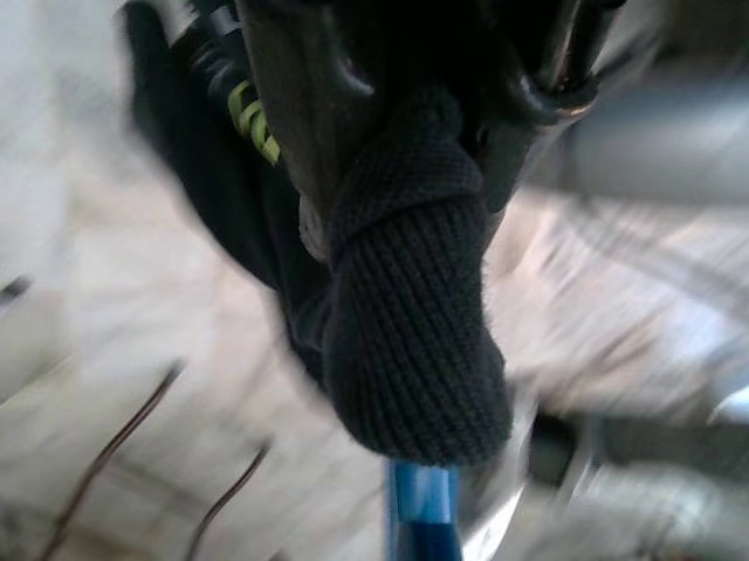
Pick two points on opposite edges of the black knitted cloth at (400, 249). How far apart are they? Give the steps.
Physical size ≈ 3.9 cm
Edge pixels: (386, 129), (425, 462)
Size in the image = √((425 − 386)² + (462 − 129)²) = 335 px
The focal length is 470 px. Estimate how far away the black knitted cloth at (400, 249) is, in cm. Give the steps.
Distance = focal length × physical size / size in the image = 470 × 3.9 / 335 = 5.5 cm
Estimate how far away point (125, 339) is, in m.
0.92
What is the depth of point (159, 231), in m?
0.83
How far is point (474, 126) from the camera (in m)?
0.06
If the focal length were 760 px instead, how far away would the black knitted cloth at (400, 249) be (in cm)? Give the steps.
Distance = focal length × physical size / size in the image = 760 × 3.9 / 335 = 8.8 cm
